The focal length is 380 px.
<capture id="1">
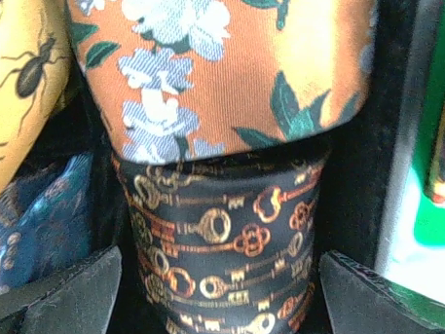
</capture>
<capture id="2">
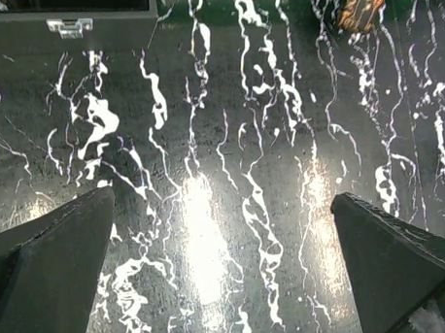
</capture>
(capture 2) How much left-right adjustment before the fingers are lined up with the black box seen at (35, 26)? 140mm to the left
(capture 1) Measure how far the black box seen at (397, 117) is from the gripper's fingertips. 83mm
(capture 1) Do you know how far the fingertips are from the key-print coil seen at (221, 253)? 36mm
